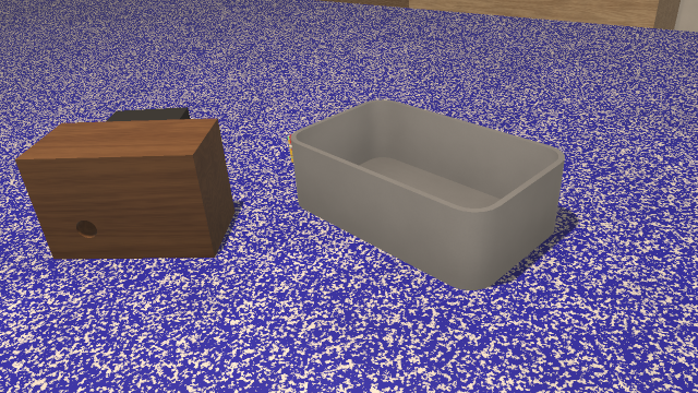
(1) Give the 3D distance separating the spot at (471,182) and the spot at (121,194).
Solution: Roughly 21.2 cm
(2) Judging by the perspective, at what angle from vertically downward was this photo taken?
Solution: Roughly 60°
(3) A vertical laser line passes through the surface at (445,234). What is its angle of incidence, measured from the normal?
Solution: Roughly 90°
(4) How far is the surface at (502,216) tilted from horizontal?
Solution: Roughly 90°
